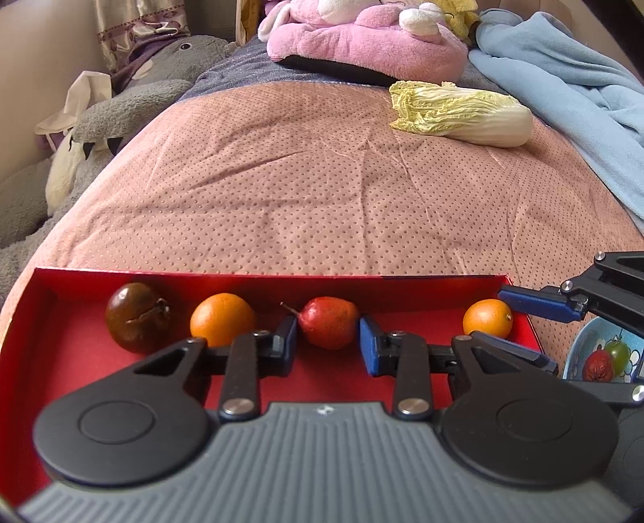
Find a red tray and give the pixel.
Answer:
(60, 346)

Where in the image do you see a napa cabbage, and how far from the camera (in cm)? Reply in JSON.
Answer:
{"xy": [463, 113], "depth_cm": 32.1}

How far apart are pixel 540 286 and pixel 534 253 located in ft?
0.138

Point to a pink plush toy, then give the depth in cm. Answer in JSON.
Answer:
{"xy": [362, 44], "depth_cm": 38.0}

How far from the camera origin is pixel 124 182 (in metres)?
0.236

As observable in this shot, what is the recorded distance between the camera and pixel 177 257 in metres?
0.193

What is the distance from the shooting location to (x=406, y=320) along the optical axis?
0.180 metres

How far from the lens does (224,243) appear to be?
20.8 cm

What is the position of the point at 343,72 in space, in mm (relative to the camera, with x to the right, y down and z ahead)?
(27, -280, 418)

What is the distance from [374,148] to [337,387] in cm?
24.3

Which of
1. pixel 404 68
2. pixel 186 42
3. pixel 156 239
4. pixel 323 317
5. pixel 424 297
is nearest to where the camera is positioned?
pixel 323 317

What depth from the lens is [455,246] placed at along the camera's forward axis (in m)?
0.233

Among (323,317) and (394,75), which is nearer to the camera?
(323,317)

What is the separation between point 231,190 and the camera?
0.795ft

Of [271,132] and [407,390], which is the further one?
[271,132]

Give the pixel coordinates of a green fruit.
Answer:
(618, 351)

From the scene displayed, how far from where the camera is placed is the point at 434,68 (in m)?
0.380

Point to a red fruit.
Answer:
(599, 365)

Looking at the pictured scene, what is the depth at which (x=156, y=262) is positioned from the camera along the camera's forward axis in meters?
0.187

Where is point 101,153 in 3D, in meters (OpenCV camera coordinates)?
(-0.514, -0.215, 0.515)

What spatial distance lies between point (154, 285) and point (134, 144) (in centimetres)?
27.1

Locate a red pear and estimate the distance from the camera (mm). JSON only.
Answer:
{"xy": [332, 322], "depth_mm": 142}

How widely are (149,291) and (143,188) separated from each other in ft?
0.461
